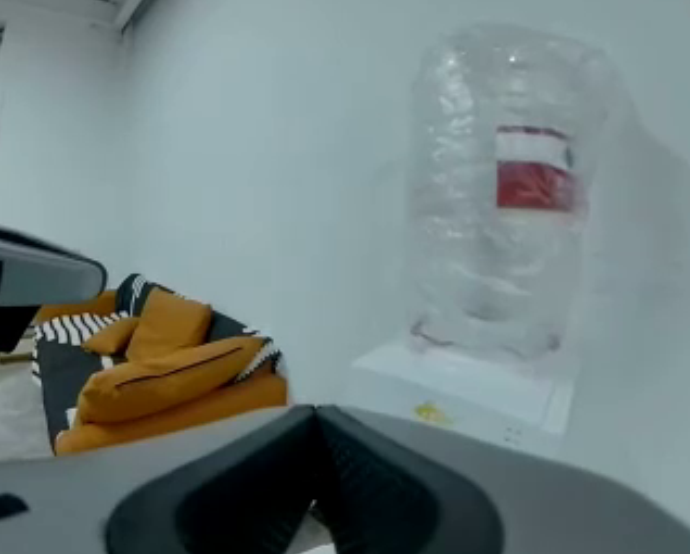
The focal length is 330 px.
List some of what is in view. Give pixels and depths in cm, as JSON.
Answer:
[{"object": "bottle", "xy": [510, 203], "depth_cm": 36.5}]

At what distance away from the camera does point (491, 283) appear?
1.320 feet

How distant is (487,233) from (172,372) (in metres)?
0.766

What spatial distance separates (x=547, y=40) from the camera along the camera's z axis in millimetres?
335

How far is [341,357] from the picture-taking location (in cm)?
89.4

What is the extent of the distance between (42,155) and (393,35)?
260.0 centimetres

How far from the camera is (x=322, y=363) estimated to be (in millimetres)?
941

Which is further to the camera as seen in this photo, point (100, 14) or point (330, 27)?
point (100, 14)

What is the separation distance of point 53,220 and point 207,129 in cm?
164.1

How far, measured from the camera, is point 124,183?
2.071 m

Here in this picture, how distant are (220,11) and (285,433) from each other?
1788 millimetres

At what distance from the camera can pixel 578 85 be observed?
33.5 cm

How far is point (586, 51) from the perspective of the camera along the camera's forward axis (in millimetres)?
328

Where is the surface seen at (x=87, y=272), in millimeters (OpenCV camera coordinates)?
(-153, 0, 163)

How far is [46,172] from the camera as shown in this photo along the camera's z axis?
5.853 ft

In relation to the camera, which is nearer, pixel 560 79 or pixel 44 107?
pixel 560 79

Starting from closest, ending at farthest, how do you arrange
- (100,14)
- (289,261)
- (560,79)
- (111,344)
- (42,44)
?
(560,79) < (289,261) < (111,344) < (42,44) < (100,14)

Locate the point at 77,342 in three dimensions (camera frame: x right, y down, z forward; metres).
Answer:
(-1.363, 0.363, 1.371)
